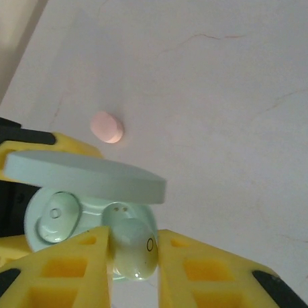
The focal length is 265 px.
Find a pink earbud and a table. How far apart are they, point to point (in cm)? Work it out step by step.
Pink earbud: pixel (106, 127), depth ~ 41.5 cm
Table: pixel (219, 119), depth ~ 34.8 cm
Offset across the image ~ 15.5 cm
Depth offset = 41.5 - 34.8 = 6.7 cm
Straight-line distance = sqrt(offset across the image**2 + depth offset**2) = sqrt(15.5**2 + 6.7**2) = 16.9 cm
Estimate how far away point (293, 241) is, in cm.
28.1
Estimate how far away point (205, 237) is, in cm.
32.9
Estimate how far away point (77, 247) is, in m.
0.074
